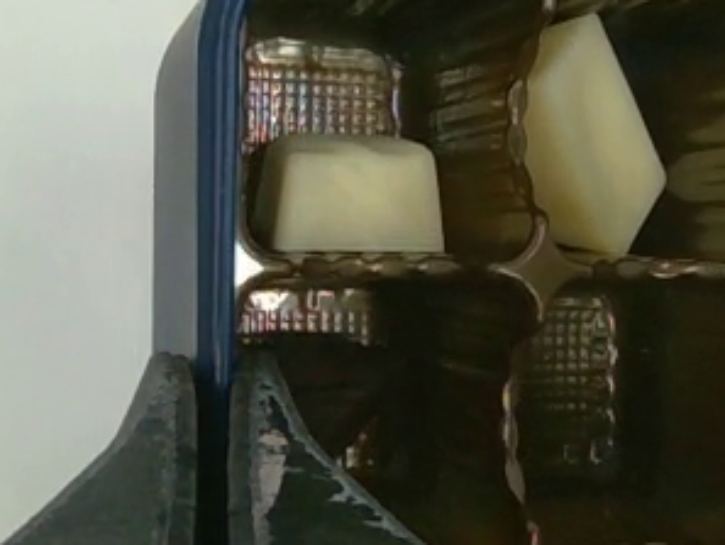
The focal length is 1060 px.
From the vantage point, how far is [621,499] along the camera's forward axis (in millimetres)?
194

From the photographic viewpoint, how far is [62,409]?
285 mm

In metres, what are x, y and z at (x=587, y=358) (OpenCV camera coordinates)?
(0.040, 0.016, 0.201)

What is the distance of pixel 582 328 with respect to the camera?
0.201 meters

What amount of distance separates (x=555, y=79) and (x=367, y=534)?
10.5 cm

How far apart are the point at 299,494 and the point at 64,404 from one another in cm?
20.8

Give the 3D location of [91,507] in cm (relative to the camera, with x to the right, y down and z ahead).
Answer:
(-2.4, 2.0, 9.0)

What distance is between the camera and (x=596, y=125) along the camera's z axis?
6.89 inches

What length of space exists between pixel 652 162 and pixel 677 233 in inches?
0.60

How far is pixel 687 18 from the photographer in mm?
176

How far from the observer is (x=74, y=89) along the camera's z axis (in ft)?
1.071

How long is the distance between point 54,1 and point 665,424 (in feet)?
0.790

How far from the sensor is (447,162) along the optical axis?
0.180 meters

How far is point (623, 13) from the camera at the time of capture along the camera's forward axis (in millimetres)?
174

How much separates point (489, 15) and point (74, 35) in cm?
20.4

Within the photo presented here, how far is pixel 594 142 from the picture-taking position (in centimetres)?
17.5

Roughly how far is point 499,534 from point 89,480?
0.085 meters

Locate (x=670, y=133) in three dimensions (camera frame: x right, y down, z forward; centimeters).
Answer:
(5.3, -2.4, 19.0)
